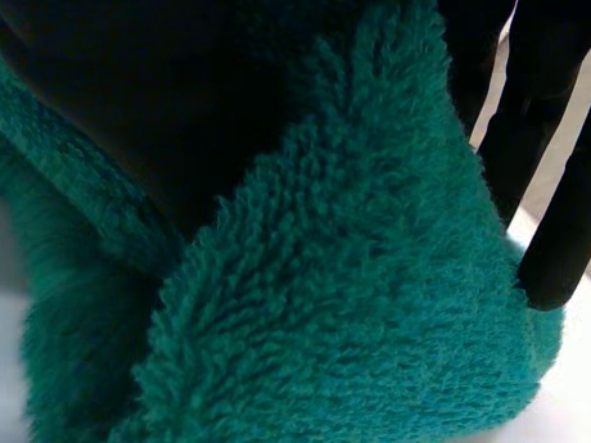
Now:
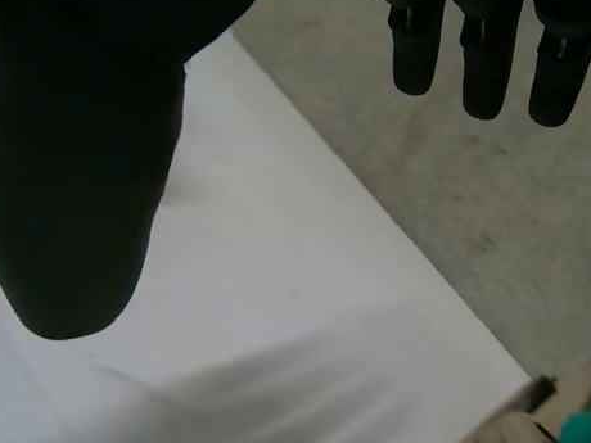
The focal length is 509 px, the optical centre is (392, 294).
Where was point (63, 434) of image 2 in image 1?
out of view
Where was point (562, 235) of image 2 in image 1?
out of view
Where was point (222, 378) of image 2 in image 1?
out of view
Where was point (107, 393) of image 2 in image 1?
out of view
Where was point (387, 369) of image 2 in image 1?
out of view
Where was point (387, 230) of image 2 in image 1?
out of view
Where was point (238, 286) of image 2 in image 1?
out of view
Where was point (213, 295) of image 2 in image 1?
out of view
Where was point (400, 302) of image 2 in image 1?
out of view
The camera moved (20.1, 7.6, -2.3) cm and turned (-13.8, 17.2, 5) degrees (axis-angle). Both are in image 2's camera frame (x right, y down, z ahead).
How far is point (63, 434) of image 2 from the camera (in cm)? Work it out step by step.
In image 1: out of view, so can't triangulate
Estimated depth ≈ 18.7 cm
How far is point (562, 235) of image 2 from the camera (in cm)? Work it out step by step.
In image 1: out of view, so can't triangulate
Estimated depth ≈ 63.0 cm
